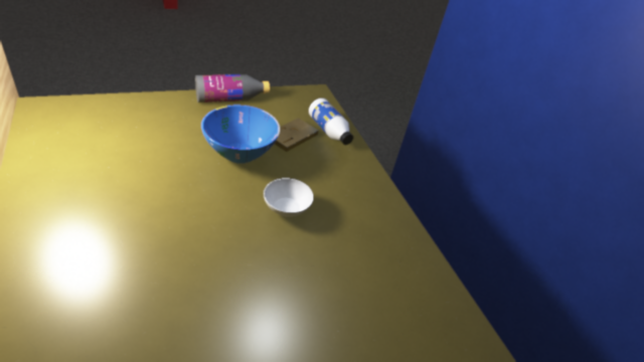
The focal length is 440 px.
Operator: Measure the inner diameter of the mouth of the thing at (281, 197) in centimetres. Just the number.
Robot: 9.2
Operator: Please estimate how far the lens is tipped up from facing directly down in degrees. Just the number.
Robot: 50
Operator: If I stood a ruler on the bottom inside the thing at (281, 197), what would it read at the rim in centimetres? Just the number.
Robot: 3.2
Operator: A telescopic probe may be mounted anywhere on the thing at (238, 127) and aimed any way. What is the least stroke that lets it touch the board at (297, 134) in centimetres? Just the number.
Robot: 2.9
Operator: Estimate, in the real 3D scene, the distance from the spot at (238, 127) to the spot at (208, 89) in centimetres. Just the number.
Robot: 14.6
